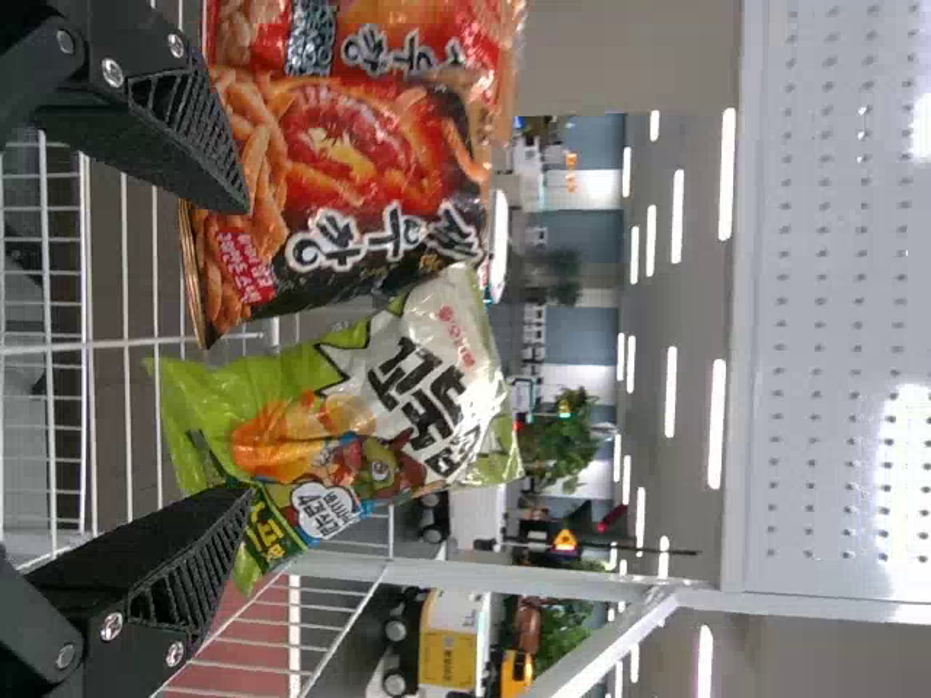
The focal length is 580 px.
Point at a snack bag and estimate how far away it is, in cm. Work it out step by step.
Position in the image: (383, 410)
Edge pixels: (179, 483), (501, 378)
Size in the image = sqrt((501 - 179)^2 + (483 - 378)^2) = 339 px
Physical size ≈ 21.4 cm
Distance from the camera = focal length * physical size / size in the image = 580 * 21.4 / 339 = 36.6 cm
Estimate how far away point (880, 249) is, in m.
0.380
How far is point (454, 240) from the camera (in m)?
0.373
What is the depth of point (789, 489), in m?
0.394
